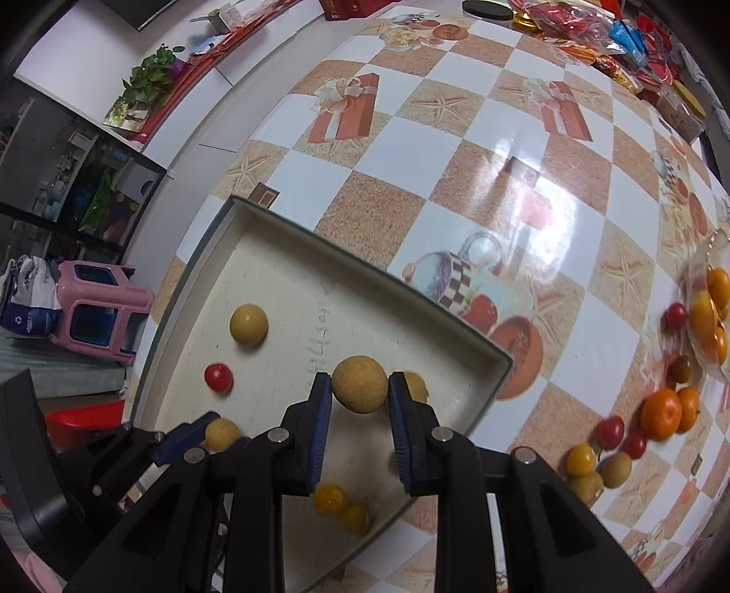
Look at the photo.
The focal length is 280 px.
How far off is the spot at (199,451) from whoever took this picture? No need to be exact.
It's roughly 67 millimeters from the lens.
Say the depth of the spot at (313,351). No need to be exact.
That's 178 millimeters.
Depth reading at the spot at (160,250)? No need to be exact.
Maybe 1028 millimeters.
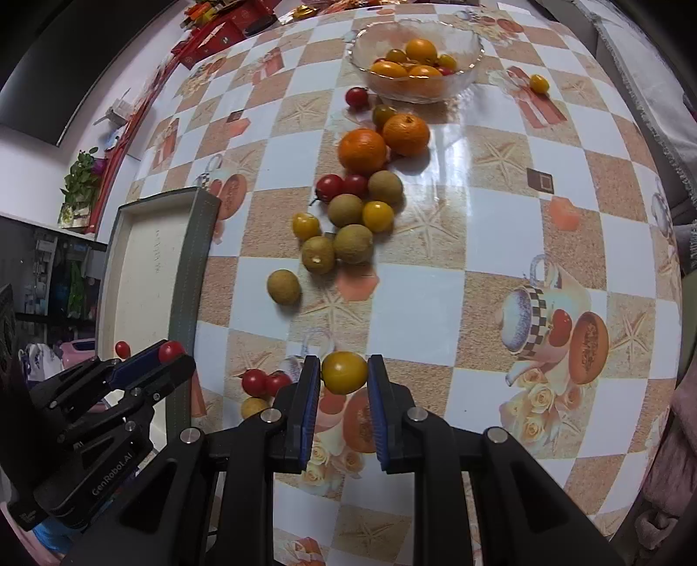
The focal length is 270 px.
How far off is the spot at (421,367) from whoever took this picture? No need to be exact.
It's roughly 174 millimeters from the lens.
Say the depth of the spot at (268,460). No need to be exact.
That's 60 millimeters.
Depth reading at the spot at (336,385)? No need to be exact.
Maybe 111 millimeters.
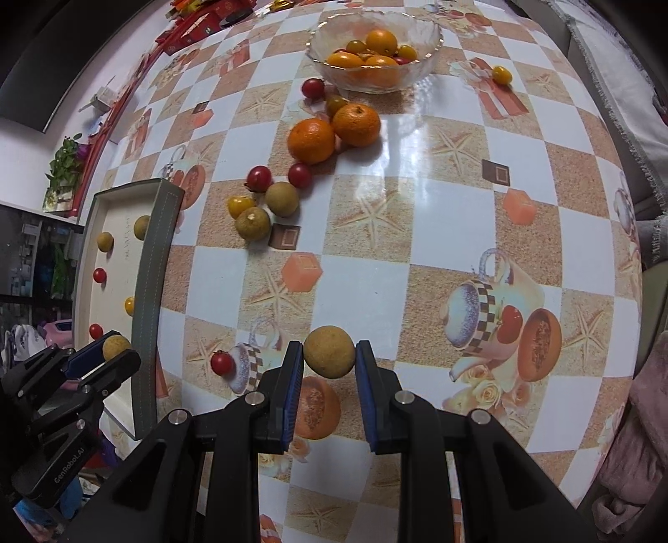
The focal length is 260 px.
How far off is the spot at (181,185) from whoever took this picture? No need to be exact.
It's roughly 238 millimeters from the lens.
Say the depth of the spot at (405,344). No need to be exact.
That's 165 millimeters.
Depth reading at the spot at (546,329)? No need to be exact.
Maybe 135 millimeters.
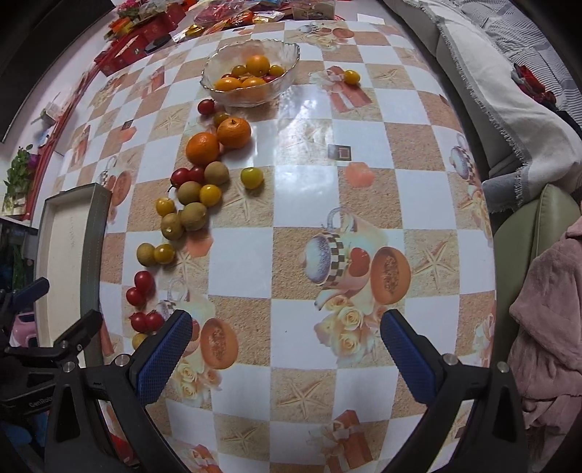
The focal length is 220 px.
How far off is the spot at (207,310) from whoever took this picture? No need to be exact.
It's roughly 205 millimeters from the lens.
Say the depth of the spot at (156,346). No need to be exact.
That's 73 millimeters.
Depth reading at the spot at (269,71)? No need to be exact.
Maybe 230 millimeters.
